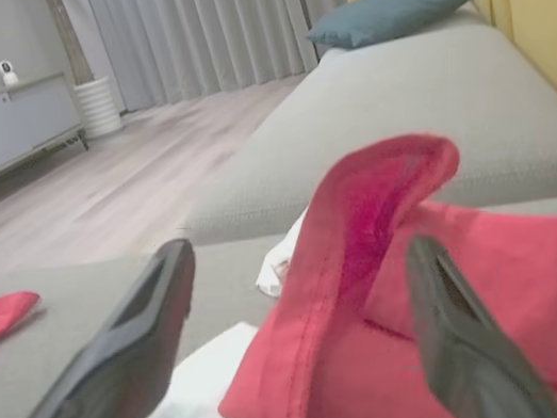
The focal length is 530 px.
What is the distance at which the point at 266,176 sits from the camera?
0.720 metres

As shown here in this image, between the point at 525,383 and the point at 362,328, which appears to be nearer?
the point at 525,383

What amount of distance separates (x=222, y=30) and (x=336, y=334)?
3984 mm

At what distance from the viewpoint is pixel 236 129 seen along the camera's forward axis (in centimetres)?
269.5

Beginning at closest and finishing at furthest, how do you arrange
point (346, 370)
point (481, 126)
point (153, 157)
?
point (346, 370)
point (481, 126)
point (153, 157)

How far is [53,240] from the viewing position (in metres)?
1.882

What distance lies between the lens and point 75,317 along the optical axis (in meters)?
0.436

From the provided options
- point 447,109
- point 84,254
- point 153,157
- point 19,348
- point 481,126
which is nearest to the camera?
point 19,348

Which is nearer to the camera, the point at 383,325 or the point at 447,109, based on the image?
the point at 383,325

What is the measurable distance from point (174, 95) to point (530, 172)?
3.909 metres

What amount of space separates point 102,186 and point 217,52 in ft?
6.425

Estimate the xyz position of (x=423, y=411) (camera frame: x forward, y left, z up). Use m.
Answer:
(0.185, -0.052, -0.072)

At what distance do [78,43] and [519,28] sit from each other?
3.040 metres

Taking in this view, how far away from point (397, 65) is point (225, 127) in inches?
69.69

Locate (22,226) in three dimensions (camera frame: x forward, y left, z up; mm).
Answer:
(2142, 1034, -71)

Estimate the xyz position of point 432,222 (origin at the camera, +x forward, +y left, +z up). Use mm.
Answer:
(225, -67, -6)

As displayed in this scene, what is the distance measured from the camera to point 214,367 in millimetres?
243

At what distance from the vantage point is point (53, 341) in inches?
15.99

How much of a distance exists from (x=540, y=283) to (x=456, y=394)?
140 mm

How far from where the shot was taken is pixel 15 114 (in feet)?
9.216

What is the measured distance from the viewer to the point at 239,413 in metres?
0.182

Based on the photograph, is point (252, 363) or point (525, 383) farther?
point (252, 363)

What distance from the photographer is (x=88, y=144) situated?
3.471m
